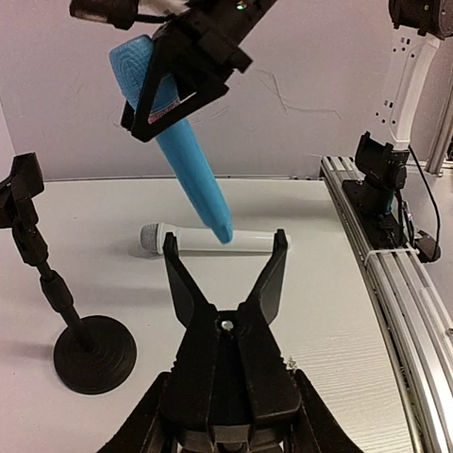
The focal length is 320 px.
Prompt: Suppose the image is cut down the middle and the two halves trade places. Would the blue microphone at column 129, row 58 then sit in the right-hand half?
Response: yes

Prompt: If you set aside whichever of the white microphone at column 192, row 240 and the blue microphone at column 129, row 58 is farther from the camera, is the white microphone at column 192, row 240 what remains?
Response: no

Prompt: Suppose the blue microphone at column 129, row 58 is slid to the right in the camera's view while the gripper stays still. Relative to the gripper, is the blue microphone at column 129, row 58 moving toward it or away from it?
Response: toward it

